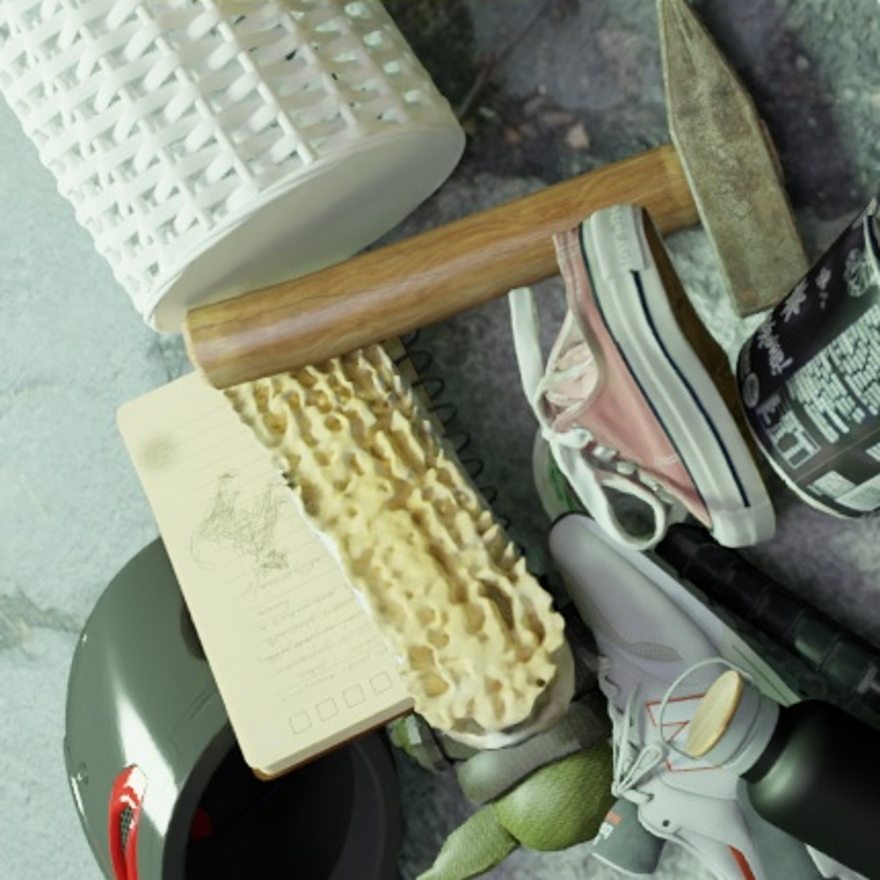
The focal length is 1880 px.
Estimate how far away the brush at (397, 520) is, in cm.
92.3
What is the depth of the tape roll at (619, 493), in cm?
97.6
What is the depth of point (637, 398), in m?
0.807
